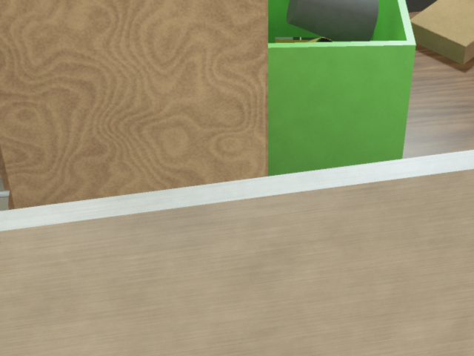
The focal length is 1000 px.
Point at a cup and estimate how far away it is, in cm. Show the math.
Position in the image: (335, 18)
Edges: (286, 21), (376, 21)
Apparent size = 376 - 286 = 90 px
Actual size ≈ 12.1 cm
Depth = focal length · actual size / apparent size = 1000 · 12.1 / 90 = 134.4 cm
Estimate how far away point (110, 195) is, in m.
1.02
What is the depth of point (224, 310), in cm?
77.4
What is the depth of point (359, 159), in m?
1.39
